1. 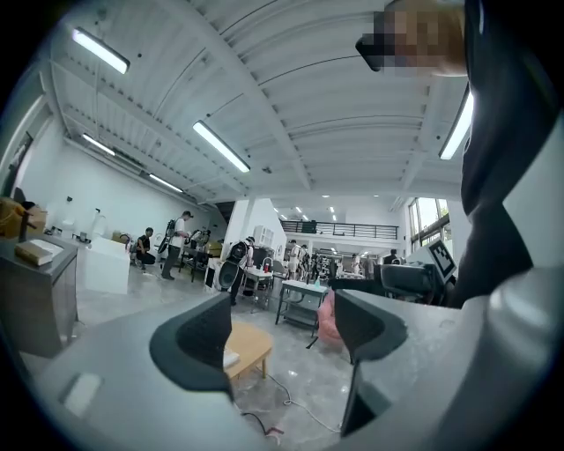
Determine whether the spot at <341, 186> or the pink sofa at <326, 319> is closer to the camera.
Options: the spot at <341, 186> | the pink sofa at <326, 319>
the pink sofa at <326, 319>
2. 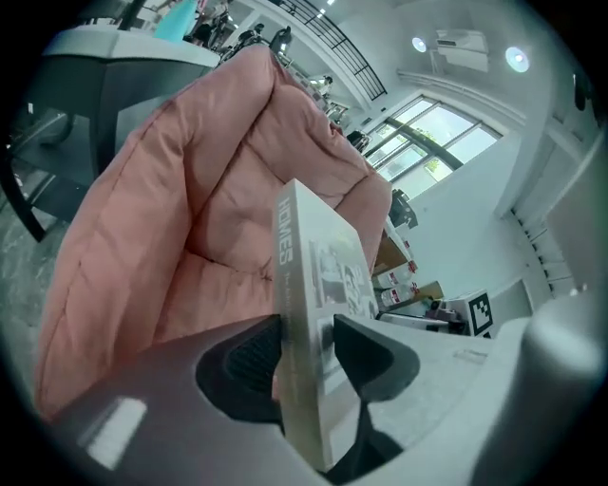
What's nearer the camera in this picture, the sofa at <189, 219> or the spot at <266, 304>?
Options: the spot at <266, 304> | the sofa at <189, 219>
the sofa at <189, 219>
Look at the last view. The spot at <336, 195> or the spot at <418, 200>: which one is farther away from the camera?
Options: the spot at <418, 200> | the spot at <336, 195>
the spot at <418, 200>
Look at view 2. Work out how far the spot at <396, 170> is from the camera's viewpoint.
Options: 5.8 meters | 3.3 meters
3.3 meters
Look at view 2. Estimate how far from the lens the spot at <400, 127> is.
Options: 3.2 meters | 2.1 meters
3.2 meters
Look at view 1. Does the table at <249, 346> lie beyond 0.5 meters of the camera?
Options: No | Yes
Yes
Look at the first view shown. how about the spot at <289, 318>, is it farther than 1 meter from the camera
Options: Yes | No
Yes
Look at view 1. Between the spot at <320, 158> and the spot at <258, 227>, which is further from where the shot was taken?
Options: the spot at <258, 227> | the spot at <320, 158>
the spot at <258, 227>
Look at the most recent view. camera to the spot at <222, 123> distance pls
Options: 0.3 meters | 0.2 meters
0.2 meters
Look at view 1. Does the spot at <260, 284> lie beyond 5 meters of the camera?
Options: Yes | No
No
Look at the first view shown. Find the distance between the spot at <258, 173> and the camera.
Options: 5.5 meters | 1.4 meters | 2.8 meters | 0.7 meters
2.8 meters
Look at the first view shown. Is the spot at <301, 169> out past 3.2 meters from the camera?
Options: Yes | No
No
